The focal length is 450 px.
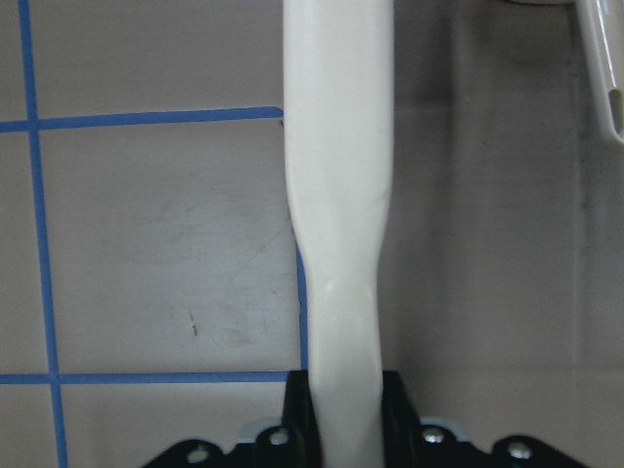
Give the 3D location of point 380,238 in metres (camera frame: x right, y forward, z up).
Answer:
(0.022, 0.149, -0.001)

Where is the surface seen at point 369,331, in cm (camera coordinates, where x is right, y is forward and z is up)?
(1.7, 14.1, -3.0)

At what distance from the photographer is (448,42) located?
38.6cm

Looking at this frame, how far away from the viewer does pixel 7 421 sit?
437 millimetres

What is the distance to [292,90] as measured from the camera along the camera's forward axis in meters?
0.15

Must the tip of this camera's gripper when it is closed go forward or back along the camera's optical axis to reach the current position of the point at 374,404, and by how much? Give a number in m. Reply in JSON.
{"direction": "back", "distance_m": 0.023}

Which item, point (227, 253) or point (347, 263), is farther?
point (227, 253)

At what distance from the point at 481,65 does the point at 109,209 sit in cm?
35.3

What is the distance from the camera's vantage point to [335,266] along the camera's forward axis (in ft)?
0.47

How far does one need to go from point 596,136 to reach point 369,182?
0.33 m

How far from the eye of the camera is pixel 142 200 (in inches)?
16.25

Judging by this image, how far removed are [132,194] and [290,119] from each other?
30.8 centimetres

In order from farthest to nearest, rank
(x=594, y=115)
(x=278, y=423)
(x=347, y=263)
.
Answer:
1. (x=594, y=115)
2. (x=347, y=263)
3. (x=278, y=423)

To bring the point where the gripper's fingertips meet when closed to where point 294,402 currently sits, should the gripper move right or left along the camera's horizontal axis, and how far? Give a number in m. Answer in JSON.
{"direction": "left", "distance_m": 0.018}

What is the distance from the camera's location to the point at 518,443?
0.11m

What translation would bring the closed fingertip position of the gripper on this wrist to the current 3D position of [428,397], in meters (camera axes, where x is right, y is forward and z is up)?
(0.091, 0.251, -0.089)

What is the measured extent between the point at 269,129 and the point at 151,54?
125mm

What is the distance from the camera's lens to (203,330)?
419mm

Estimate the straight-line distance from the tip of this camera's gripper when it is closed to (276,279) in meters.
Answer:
0.26

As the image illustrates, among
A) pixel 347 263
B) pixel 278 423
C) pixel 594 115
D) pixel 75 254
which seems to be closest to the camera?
pixel 278 423

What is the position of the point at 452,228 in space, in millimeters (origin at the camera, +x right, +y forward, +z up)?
(122, 398, 6)

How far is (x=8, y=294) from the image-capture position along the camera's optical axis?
0.43 metres

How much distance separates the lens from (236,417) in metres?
0.42

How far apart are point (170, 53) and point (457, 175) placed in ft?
0.91

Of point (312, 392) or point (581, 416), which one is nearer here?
point (312, 392)

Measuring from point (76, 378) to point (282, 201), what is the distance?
260 millimetres

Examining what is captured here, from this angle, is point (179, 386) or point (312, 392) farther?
point (179, 386)
